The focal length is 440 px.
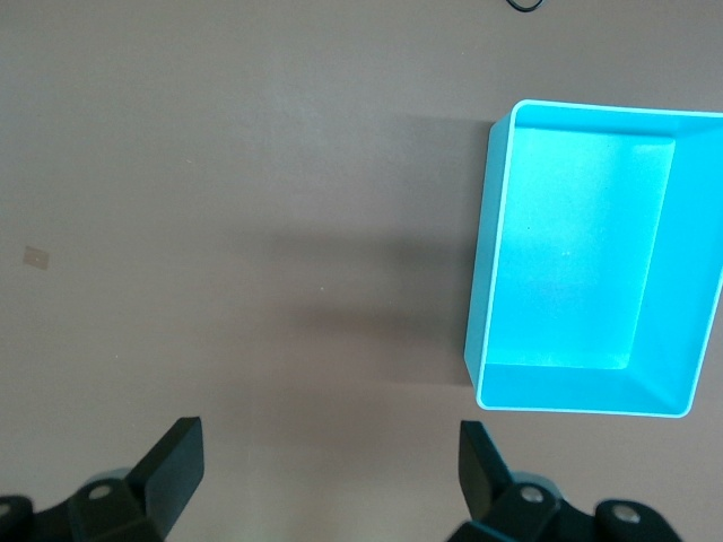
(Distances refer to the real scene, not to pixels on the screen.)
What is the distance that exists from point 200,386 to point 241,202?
249 mm

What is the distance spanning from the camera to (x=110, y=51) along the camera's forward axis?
1.595 ft

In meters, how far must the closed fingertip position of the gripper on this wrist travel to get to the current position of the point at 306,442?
0.47

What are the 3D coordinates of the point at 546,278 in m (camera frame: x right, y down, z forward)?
(0.228, 0.007, 0.547)

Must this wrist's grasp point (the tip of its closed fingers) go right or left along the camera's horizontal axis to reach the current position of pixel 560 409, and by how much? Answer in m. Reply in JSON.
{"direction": "right", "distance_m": 0.226}

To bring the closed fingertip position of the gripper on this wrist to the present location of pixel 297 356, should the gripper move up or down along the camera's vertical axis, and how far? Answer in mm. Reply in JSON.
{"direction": "down", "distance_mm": 48}

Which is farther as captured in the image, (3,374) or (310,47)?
(3,374)

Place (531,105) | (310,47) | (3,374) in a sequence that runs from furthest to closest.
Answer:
(3,374) → (310,47) → (531,105)

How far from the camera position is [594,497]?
2.021 ft

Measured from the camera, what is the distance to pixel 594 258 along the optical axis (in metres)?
0.54

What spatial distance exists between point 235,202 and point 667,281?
1.712 ft

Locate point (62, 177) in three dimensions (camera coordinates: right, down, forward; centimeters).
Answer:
(-35.9, -11.3, 51.5)

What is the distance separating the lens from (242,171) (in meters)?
0.52

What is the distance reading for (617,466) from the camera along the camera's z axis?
1.989ft

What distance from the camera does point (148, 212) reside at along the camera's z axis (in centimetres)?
52.5

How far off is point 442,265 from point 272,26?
13.27 inches

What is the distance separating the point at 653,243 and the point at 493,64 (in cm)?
29.5

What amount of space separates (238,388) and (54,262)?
277mm

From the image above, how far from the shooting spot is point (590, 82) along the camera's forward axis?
499 millimetres

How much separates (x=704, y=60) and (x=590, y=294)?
0.29 meters

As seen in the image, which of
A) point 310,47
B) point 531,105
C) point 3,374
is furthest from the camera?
point 3,374

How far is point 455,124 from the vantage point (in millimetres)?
507

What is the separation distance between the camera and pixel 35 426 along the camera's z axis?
0.58 m

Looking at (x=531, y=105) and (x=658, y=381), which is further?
(x=658, y=381)

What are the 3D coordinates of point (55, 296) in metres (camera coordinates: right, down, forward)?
(-0.389, 0.030, 0.546)

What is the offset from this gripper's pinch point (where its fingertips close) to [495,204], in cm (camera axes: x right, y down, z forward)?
(14.8, -13.1, 29.3)

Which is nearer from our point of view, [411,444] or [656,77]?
[656,77]
